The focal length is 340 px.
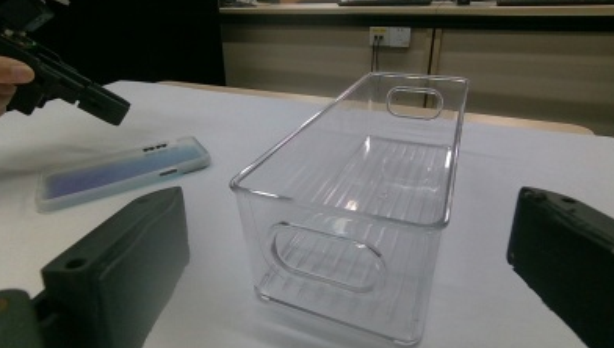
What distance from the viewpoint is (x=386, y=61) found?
1496mm

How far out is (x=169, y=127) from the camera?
17.66 inches

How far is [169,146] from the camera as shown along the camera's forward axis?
0.380m

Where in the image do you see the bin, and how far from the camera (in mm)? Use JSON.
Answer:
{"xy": [361, 217], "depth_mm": 137}

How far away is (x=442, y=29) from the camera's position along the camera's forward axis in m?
1.355

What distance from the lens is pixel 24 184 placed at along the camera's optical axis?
331mm

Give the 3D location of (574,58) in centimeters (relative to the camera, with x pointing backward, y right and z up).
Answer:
(-123.2, 99.4, 42.8)

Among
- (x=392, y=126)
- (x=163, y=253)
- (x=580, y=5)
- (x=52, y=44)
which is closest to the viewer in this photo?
(x=163, y=253)

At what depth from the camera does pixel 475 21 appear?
129.3 centimetres

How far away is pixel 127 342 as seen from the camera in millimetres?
65

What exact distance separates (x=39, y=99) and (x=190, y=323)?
264 millimetres

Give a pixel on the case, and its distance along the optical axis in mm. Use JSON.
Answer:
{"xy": [118, 173], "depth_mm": 336}

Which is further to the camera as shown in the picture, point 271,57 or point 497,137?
point 271,57

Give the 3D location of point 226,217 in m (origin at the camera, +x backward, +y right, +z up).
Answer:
(-0.267, -0.063, -0.034)

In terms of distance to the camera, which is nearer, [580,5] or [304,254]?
[304,254]

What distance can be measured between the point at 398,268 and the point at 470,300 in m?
0.077

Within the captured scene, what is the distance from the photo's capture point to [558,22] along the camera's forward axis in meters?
1.202

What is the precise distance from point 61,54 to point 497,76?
148.6cm

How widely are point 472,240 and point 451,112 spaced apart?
156 mm
